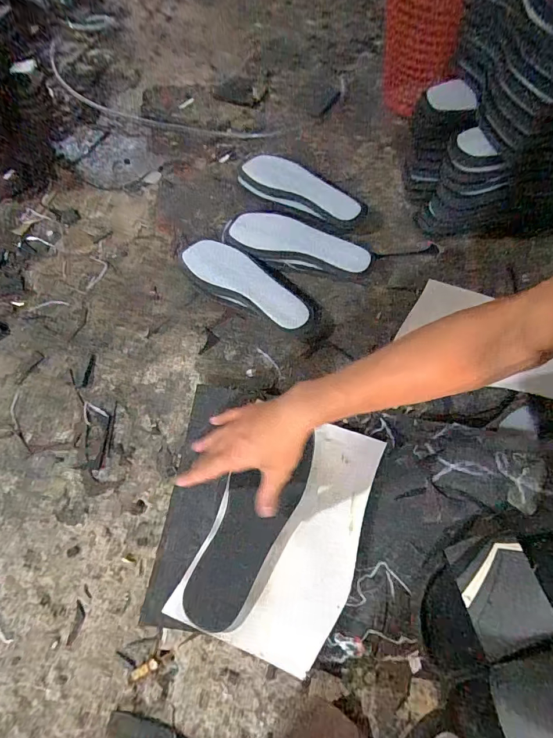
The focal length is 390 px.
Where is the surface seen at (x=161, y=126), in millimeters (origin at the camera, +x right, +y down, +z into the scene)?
(-238, -504, 819)

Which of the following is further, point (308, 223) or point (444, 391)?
point (308, 223)

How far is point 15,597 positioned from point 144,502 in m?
0.178

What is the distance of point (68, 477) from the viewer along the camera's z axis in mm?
526

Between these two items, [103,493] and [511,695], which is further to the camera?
[103,493]

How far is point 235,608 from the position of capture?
44.6 centimetres

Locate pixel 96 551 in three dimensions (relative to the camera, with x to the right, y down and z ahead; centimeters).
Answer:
(-22.5, 22.8, 49.4)

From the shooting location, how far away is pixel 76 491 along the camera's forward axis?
52.0cm

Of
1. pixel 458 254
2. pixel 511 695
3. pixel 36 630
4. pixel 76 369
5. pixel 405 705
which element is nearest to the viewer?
pixel 511 695

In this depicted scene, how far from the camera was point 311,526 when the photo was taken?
18.99 inches

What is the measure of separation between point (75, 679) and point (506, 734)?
442 mm

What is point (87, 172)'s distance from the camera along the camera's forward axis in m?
0.771

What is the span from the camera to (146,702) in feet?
1.415

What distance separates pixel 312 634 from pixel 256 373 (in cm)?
32.9

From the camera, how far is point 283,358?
59.8 centimetres

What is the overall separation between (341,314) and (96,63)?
0.867m

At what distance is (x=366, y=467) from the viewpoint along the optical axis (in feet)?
1.661

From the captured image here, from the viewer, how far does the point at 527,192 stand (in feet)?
1.953

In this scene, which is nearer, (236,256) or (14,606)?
(14,606)

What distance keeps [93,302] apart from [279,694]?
23.49 inches

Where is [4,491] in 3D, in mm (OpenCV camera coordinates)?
(-359, 162, 520)

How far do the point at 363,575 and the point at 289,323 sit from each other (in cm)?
34.3

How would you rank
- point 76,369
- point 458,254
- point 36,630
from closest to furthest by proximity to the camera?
point 36,630 → point 76,369 → point 458,254
